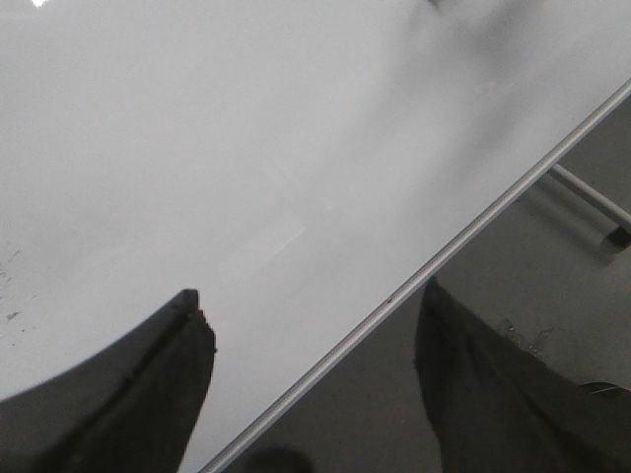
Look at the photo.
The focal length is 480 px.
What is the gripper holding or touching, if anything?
Nothing that can be seen
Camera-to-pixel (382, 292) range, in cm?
45.9
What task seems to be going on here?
Unclear from this photo
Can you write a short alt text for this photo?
Two blurry dark gripper fingers over a plain white surface with a grey edge and a dark floor beyond it.
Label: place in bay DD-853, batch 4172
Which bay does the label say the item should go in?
The item should go in bay DD-853.
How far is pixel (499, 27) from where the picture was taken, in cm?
41.9
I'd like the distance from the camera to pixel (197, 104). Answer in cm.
31.7
